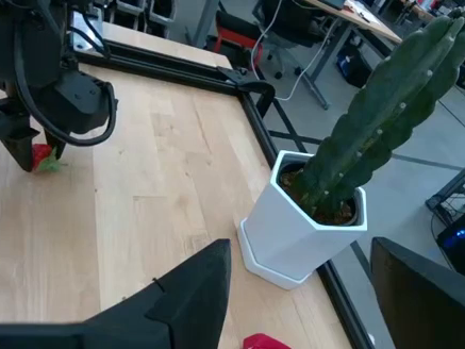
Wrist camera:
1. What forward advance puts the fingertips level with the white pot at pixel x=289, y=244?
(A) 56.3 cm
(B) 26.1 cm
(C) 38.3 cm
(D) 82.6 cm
(B)
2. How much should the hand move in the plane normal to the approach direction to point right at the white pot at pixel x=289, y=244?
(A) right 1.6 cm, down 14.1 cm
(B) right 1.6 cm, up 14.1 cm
(A)
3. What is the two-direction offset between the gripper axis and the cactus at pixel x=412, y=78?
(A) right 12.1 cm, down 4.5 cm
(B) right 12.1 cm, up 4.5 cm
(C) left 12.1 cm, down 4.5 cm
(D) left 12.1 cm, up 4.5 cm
(B)
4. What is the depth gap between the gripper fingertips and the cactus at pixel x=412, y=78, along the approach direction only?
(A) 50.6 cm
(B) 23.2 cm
(B)
